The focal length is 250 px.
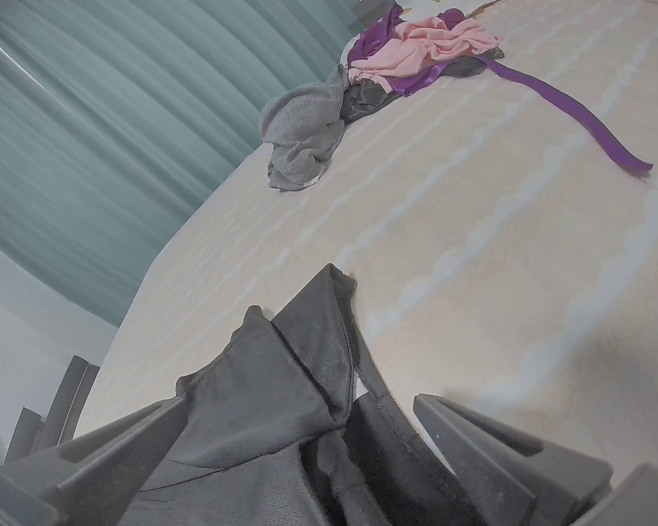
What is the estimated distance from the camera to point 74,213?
1296 mm

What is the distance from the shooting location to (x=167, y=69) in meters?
1.052

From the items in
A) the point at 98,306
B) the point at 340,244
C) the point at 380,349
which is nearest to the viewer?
the point at 380,349

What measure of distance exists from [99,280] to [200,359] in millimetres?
2372

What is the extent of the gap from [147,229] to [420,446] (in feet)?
6.796

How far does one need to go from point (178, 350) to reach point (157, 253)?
1.807 metres

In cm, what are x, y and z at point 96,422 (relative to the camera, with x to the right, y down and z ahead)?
(-59.4, 41.6, 40.1)

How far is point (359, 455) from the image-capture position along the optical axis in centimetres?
10.2

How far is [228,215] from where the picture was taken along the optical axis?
0.622 m

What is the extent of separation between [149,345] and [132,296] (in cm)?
205.8

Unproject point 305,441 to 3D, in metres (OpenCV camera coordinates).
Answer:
(-0.009, 0.088, 0.106)

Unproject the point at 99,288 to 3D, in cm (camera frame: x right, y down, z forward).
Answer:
(-210.8, 20.8, 172.3)

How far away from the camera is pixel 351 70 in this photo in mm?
437

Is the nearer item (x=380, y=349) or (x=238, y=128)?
(x=380, y=349)

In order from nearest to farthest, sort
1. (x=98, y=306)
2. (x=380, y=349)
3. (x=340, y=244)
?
1. (x=380, y=349)
2. (x=340, y=244)
3. (x=98, y=306)

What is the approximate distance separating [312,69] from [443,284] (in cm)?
168.8

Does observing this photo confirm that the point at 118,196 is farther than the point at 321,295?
Yes

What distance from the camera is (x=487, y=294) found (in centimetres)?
12.3

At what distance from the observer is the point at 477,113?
0.729 feet

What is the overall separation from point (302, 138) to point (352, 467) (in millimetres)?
399

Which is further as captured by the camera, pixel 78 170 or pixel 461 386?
pixel 78 170

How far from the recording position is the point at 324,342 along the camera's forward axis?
15.3cm

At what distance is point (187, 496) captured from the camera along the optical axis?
12.3cm
